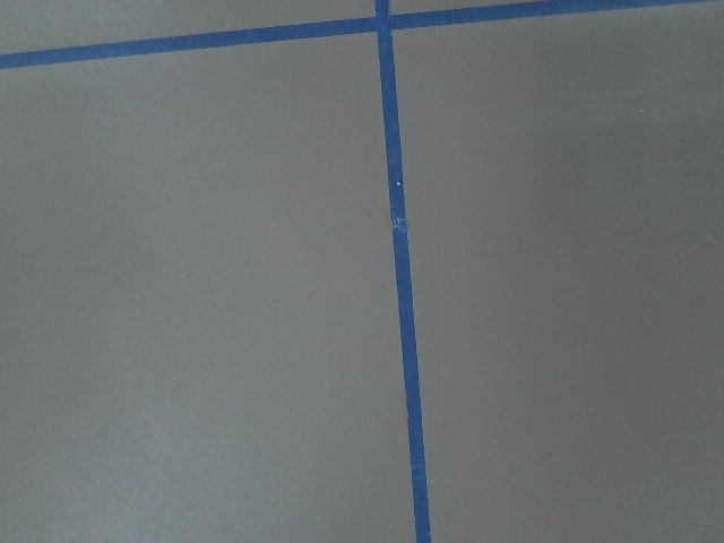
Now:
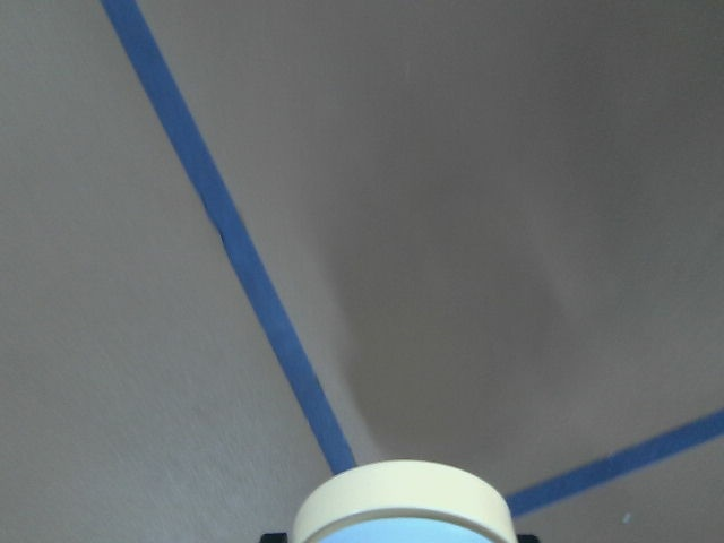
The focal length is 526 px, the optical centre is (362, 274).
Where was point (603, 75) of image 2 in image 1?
[581, 432]
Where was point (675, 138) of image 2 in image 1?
[605, 471]
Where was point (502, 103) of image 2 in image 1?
[534, 428]
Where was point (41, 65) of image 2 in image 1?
[345, 340]
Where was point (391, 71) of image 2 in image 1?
[491, 398]
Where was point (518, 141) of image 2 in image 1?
[536, 447]
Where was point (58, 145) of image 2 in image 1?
[336, 374]
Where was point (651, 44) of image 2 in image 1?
[604, 427]
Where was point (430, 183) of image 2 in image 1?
[491, 451]
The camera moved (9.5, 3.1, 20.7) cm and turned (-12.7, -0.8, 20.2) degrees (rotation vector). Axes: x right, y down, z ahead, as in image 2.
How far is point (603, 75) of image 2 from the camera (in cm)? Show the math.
In image 1: (581, 432)
Lens distortion: small
Without the rotation = (581, 432) rotated by (12.7, 0.8, -20.2) degrees = (604, 230)
Parallax in y = 230 - 75 = 155 px
Pixels from centre = 230 - 274 = -44 px
Depth = (focal length * move down - pixels from centre * move ahead) / parallax = (526 * 3.1 - (-44) * 20.7) / 155 = (1630.6 - (-910.8)) / 155 = 2541.4 / 155 = 16.4 cm
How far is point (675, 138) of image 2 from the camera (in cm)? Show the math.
In image 1: (605, 471)
Lens distortion: small
Without the rotation = (605, 471) rotated by (12.7, 0.8, -20.2) degrees = (636, 257)
Parallax in y = 257 - 138 = 119 px
Pixels from centre = 257 - 274 = -17 px
Depth = (focal length * move down - pixels from centre * move ahead) / parallax = (526 * 3.1 - (-17) * 20.7) / 119 = (1630.6 - (-351.9)) / 119 = 1982.5 / 119 = 16.7 cm
